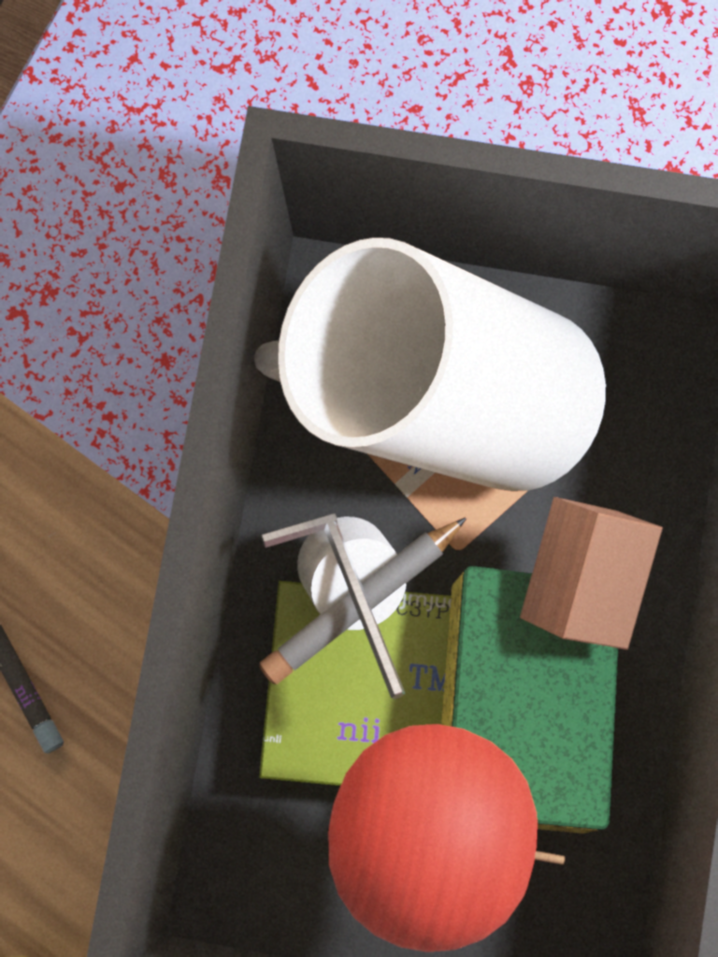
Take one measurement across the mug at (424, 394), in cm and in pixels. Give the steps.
Real span ~ 6.8 cm
Endpoints: (394, 460), (479, 278)
Apparent span = sqrt((479 - 394)**2 + (460 - 278)**2) = 201 px
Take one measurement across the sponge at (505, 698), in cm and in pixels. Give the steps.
Real span ~ 6.1 cm
Endpoints: (444, 695), (614, 704)
Apparent span = sqrt((614 - 444)**2 + (704 - 695)**2) = 170 px
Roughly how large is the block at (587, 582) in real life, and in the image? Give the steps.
Real span ~ 4.5 cm
Endpoints: (572, 639), (608, 510)
Apparent span = sqrt((608 - 572)**2 + (639 - 510)**2) = 134 px
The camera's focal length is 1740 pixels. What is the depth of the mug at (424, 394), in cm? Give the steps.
Depth = focal length * real span / apparent span = 1740 * 6.8 / 201 = 58.9 cm
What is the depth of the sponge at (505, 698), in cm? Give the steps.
Depth = focal length * real span / apparent span = 1740 * 6.1 / 170 = 62.4 cm
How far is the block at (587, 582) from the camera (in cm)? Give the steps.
Depth = focal length * real span / apparent span = 1740 * 4.5 / 134 = 58.4 cm
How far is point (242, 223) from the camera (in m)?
0.585
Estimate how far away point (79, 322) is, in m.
0.705
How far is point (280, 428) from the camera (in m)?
0.693
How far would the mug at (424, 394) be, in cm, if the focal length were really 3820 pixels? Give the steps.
Depth = focal length * real span / apparent span = 3820 * 6.8 / 201 = 129.2 cm
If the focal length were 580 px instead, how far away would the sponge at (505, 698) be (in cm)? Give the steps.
Depth = focal length * real span / apparent span = 580 * 6.1 / 170 = 20.8 cm
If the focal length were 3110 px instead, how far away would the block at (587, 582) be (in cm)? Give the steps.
Depth = focal length * real span / apparent span = 3110 * 4.5 / 134 = 104.4 cm
